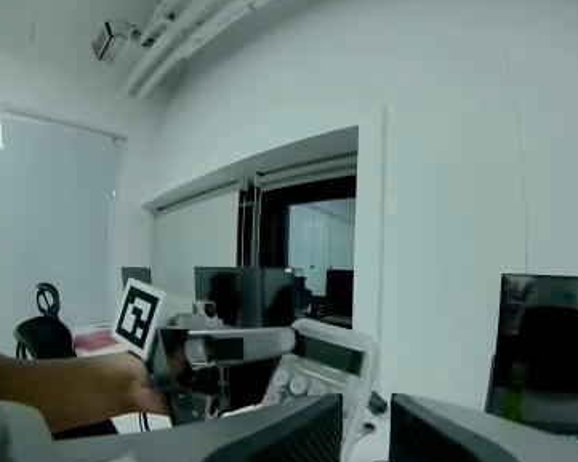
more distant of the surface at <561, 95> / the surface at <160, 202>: The surface at <160, 202>.
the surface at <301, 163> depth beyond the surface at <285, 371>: 109 cm.
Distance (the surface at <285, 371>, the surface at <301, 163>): 119 cm.
